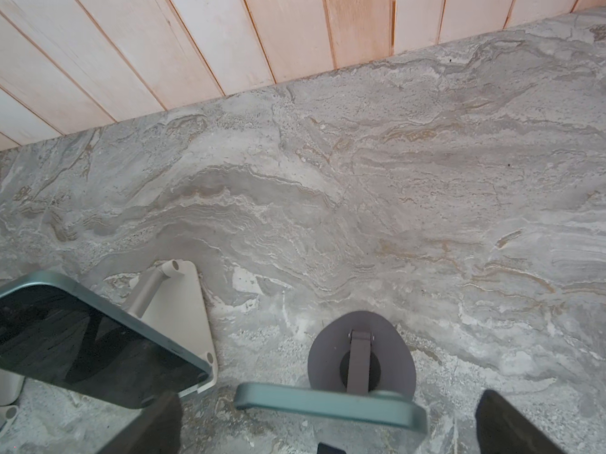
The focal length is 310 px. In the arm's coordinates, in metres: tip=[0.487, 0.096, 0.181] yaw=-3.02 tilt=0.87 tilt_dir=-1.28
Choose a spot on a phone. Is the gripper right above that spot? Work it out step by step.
Phone: at (290, 403)
Going straight down, the gripper lands at: (330, 403)
Gap right in the image: about -0.013 m
Gap up in the image: about 0.000 m
Image right, in the arm's axes = (cos(yaw), sin(yaw)) = (cos(-3.02), sin(-3.02)) = (-0.993, -0.121)
Image up, in the arm's axes = (-sin(yaw), cos(yaw)) = (0.121, -0.993)
Move = gap right * image right + gap up * image up = -0.013 * (-0.993, -0.121) + 0.000 * (0.121, -0.993) = (0.013, 0.002) m
Target = tip + move = (0.487, 0.096) + (0.013, 0.002) = (0.500, 0.098) m
Length of the move = sqrt(0.013^2 + 0.002^2) = 0.013 m
Lined up (within 0.02 m)? 0.013 < 0.02, so yes
